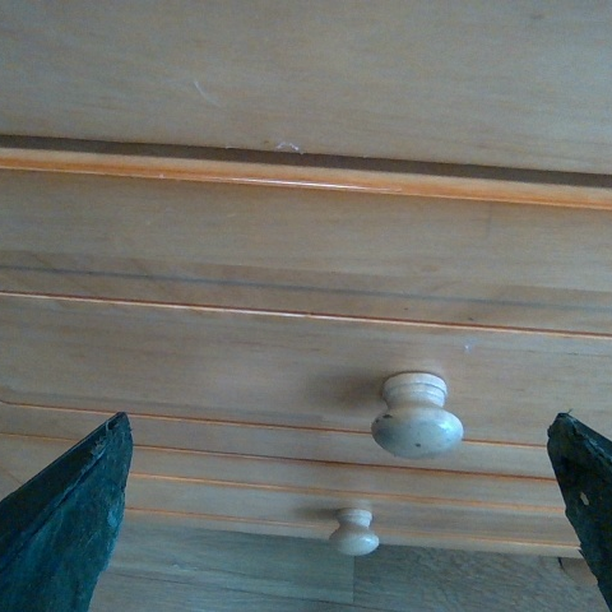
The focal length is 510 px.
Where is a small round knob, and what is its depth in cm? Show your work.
Position in the image: (416, 416)
Endpoints: (395, 374), (427, 457)
Size in pixels = √((427 - 395)² + (457 - 374)²) = 89 px
Physical size ≈ 2.4 cm
Distance = focal length × physical size / size in pixels = 510 × 2.4 / 89 = 13.8 cm
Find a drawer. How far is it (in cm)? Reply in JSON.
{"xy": [200, 346], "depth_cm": 14.0}
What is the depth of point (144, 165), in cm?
9.3
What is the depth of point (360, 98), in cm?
8.0
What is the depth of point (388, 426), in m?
0.13
